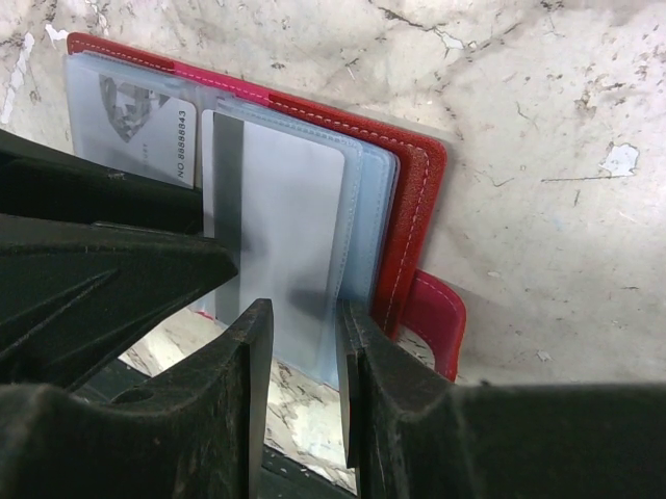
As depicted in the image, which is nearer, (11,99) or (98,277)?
(98,277)

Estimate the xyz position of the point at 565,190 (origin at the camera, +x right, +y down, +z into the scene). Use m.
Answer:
(0.058, -0.015, 0.112)

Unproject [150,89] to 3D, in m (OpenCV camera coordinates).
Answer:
(-0.063, -0.055, 0.153)

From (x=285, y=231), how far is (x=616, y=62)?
0.323 feet

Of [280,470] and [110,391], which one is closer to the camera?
[280,470]

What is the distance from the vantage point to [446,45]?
113 mm

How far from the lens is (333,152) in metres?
0.129

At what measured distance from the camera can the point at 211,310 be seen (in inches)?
7.32

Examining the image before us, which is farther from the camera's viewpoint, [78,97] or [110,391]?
[110,391]

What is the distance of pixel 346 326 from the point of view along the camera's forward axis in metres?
0.116

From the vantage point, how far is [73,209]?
147 mm

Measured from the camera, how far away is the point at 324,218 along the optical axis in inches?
5.50

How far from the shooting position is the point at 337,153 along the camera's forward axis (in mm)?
129

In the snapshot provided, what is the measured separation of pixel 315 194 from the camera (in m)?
0.138

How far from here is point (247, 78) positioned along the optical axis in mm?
147

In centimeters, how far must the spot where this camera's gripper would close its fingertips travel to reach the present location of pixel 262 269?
2.3

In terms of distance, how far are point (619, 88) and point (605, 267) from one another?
0.141 ft

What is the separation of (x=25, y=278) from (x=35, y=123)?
0.138 meters

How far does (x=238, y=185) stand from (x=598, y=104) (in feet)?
0.341

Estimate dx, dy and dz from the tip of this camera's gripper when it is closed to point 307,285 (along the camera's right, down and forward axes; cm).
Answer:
(0.0, -0.7, 0.5)

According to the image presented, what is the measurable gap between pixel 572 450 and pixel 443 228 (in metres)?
0.104

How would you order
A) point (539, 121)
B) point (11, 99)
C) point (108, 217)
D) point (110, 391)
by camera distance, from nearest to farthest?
point (539, 121) → point (108, 217) → point (11, 99) → point (110, 391)

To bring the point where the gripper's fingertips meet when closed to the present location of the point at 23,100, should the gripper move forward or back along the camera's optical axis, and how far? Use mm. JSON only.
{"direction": "forward", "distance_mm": 65}

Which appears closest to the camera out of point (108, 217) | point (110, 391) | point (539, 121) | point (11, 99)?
point (539, 121)

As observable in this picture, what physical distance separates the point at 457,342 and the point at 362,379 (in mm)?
66

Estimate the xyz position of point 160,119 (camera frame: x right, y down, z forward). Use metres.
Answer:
(-0.060, -0.046, 0.156)

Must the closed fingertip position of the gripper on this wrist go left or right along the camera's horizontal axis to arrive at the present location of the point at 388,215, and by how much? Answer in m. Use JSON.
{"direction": "right", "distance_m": 0.025}
